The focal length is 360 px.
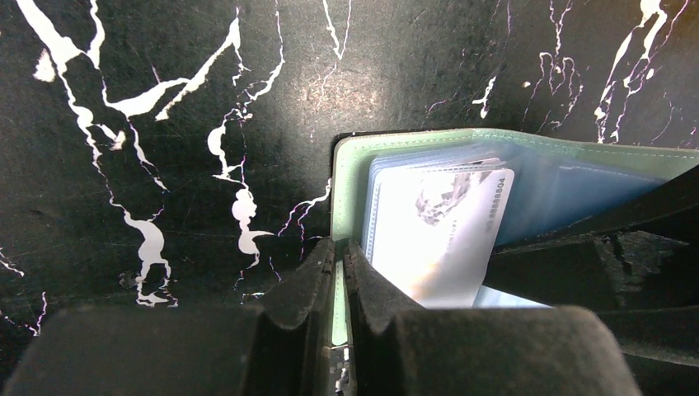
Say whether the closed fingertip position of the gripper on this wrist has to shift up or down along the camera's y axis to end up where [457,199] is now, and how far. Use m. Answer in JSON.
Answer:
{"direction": "up", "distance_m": 0.019}

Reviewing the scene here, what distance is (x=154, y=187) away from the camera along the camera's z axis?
11.4 centimetres

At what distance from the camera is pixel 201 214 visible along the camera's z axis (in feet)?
0.405

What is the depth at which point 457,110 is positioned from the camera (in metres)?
0.137

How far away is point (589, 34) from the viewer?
140 millimetres

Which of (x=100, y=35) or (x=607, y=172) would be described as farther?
(x=607, y=172)

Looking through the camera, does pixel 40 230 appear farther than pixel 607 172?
No

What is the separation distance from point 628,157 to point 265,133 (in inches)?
5.66

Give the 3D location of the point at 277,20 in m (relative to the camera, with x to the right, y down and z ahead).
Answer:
(-0.019, -0.052, 0.101)

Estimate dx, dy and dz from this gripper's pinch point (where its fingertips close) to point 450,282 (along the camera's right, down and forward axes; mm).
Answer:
(51, 19, 10)

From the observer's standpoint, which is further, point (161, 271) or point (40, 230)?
point (161, 271)

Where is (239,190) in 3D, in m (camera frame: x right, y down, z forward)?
(-0.036, -0.004, 0.124)

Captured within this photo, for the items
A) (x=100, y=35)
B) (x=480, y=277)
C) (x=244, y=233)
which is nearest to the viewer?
(x=100, y=35)

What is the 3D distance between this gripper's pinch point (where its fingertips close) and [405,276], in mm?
32

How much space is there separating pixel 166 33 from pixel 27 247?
0.080 metres

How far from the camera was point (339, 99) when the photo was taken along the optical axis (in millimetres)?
119

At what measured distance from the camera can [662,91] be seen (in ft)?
0.563

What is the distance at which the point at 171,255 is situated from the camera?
12.8cm

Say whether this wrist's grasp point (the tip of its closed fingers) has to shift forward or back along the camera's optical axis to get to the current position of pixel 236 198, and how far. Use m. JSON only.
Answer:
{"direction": "back", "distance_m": 0.025}

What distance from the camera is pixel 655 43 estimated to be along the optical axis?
0.154m

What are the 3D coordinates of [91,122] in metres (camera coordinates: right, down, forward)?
(-0.070, -0.022, 0.099)

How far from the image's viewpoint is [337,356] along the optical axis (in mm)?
197

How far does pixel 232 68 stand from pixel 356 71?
0.129ft

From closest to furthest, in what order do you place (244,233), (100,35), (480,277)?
(100,35) < (244,233) < (480,277)

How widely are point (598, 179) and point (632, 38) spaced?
6.6 cm

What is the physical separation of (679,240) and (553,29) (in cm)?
8.7
